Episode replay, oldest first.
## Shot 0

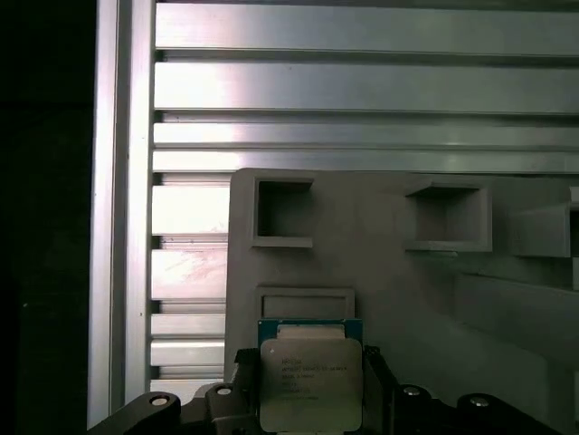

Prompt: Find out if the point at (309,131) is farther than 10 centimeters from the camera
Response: yes

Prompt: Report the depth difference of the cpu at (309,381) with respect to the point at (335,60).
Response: -9.1 centimeters

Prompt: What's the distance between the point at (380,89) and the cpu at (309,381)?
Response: 18.3 centimeters

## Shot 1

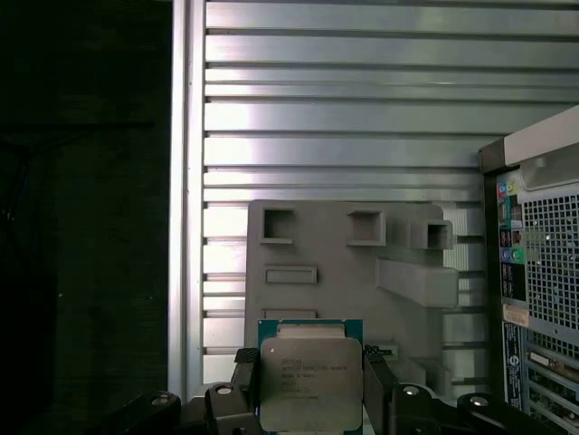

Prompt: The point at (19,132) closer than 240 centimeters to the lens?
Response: yes

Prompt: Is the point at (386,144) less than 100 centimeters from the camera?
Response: yes

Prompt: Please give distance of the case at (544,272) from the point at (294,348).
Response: 29.4 centimeters

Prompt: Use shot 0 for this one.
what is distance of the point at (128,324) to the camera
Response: 22.0 centimeters

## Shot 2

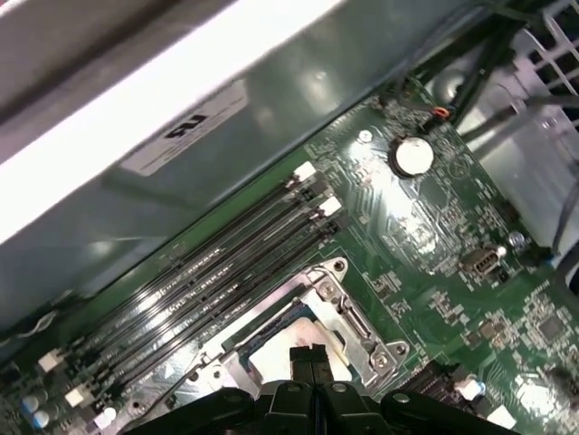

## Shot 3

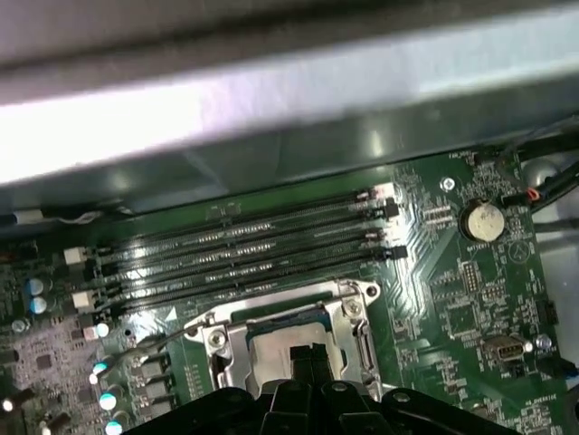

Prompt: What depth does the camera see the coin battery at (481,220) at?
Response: 18.6 centimeters

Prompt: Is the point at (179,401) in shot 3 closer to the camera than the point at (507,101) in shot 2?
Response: yes

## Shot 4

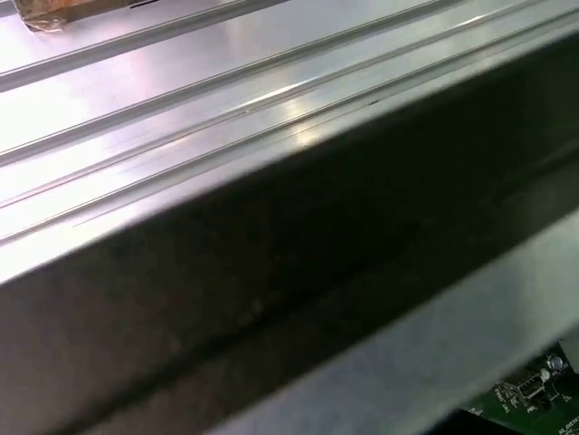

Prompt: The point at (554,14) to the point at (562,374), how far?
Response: 23.5 centimeters

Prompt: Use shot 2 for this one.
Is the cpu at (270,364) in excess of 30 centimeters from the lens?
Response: no

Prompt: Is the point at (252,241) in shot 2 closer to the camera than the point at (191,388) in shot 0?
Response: yes

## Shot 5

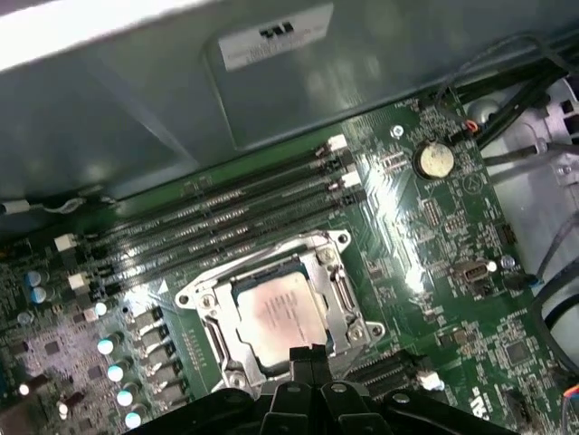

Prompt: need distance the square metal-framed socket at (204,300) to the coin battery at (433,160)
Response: 14.9 centimeters

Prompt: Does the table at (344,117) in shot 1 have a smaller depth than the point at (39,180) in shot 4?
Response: no

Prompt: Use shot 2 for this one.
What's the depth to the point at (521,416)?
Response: 19.4 centimeters

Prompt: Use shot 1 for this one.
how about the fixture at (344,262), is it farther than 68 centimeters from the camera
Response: no

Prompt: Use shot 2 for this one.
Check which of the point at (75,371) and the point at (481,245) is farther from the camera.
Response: the point at (481,245)

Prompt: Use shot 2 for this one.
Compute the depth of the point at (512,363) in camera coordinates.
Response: 19.5 centimeters

